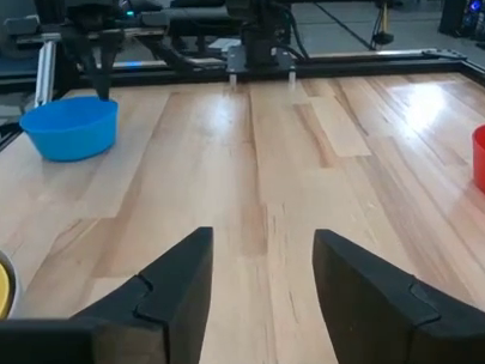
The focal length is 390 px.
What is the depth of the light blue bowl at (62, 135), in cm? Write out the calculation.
Actual size ≈ 10.2 cm
Edge pixels: (29, 137), (116, 121)
Size in pixels = √((116 - 29)² + (137 - 121)²) = 88 px
Distance = focal length · actual size / size in pixels = 390 · 10.2 / 88 = 45.2 cm
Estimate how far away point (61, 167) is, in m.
0.466
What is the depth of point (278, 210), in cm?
36.8
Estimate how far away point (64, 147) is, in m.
0.462
